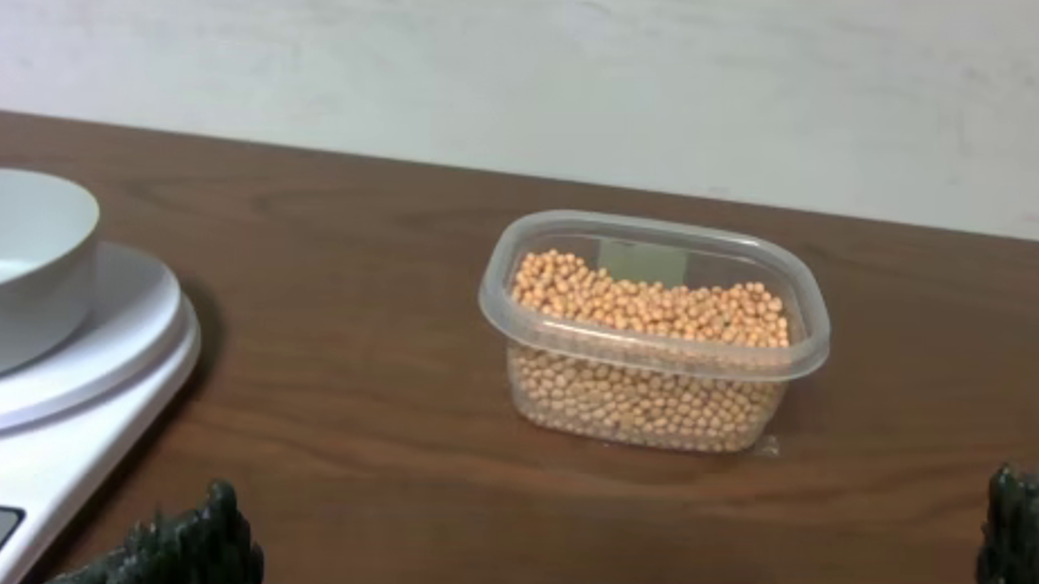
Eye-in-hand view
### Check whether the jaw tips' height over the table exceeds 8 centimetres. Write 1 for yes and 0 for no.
1

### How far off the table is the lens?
24.0 centimetres

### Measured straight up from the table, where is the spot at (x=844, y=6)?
16.4 centimetres

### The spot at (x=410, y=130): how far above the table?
3.1 centimetres

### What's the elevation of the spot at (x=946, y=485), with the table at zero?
0.0 centimetres

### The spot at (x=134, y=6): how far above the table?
10.3 centimetres

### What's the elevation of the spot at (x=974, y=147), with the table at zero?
7.2 centimetres

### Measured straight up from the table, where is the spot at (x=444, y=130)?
3.4 centimetres

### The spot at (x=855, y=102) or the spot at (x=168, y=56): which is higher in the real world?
The spot at (x=855, y=102)

